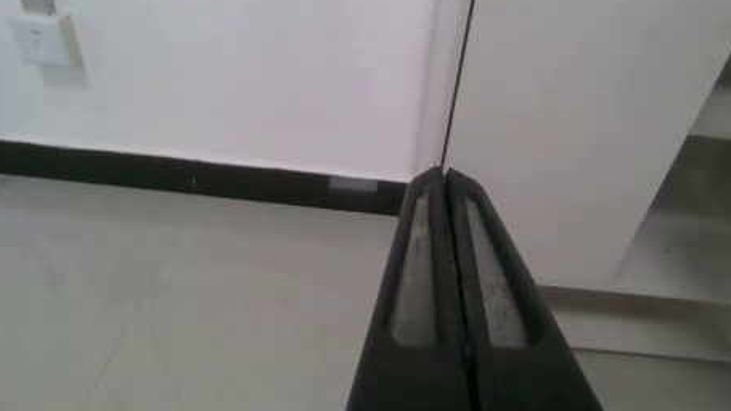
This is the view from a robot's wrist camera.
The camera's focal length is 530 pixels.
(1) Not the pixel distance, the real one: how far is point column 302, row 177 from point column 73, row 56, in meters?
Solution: 0.312 m
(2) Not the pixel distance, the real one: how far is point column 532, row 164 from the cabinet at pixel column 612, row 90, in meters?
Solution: 0.089 m
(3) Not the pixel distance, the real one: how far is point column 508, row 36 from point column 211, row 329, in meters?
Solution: 0.449 m
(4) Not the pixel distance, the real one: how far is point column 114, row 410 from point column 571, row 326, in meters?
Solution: 0.522 m
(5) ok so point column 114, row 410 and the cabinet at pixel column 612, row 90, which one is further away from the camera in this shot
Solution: point column 114, row 410
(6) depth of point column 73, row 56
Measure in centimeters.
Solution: 65.0 cm
